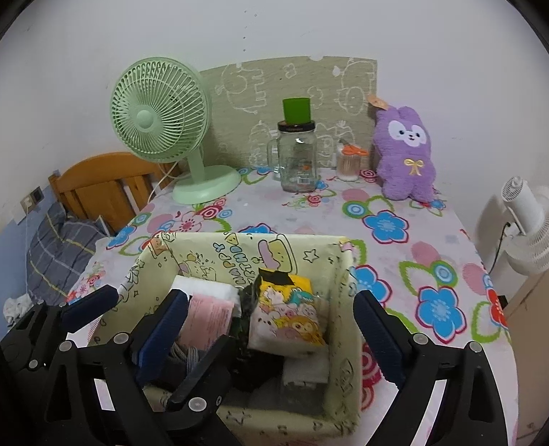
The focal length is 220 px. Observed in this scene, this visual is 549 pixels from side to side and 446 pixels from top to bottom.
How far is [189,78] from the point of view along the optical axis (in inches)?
11.28

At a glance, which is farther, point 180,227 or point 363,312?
point 180,227

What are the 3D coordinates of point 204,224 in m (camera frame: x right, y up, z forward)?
(-0.128, -0.002, 0.393)

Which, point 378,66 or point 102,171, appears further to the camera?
point 102,171

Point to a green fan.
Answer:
[161, 118]

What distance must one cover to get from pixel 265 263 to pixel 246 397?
0.433ft

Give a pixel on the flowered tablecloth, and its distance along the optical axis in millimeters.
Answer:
[397,258], 280 millimeters

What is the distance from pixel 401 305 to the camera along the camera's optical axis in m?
0.22

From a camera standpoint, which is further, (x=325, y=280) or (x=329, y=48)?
(x=329, y=48)

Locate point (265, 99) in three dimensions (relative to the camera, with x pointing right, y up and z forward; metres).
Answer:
(-0.020, 0.300, 0.475)

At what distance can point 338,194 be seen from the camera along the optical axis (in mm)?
433

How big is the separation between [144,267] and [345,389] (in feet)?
0.65

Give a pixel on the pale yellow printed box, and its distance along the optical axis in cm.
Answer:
[235, 240], 20.0 cm

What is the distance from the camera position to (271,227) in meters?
0.37

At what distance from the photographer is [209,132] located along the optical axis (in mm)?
550

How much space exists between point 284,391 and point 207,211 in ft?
1.18

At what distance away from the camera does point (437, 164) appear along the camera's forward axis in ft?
1.52

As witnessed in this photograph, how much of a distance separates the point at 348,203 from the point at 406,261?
166 mm

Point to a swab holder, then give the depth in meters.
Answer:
[349, 163], 0.448 meters

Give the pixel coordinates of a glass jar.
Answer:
(297,158)

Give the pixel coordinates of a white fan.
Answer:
(530, 222)

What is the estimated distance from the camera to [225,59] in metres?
0.42

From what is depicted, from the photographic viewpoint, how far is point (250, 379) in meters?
0.15
